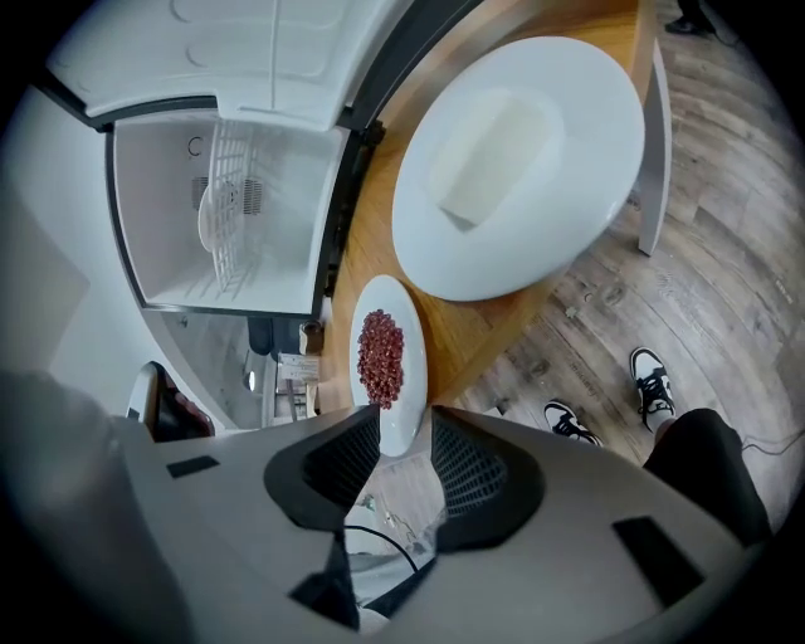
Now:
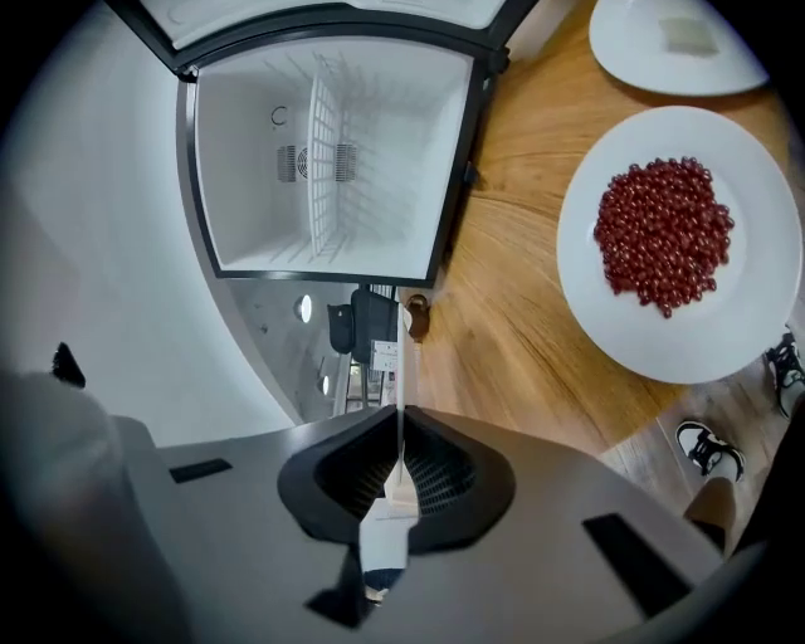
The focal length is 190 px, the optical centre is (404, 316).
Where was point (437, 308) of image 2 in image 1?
[326, 331]
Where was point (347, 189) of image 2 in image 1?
[253, 220]
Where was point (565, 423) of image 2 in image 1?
hidden
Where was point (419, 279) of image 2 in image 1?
[306, 314]
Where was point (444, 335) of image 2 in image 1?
[328, 355]
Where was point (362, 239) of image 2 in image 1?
[266, 267]
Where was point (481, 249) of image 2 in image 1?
[341, 303]
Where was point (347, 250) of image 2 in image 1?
[251, 281]
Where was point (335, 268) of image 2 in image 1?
[237, 304]
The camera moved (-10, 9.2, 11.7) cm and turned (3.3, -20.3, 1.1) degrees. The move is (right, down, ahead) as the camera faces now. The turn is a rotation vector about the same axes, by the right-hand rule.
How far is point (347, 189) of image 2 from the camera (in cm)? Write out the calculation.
In image 1: (253, 220)
Lens distortion: too large to triangulate
Estimated depth ≈ 41.0 cm
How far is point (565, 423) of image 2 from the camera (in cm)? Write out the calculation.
In image 1: hidden, so can't triangulate
Estimated depth ≈ 11.1 cm
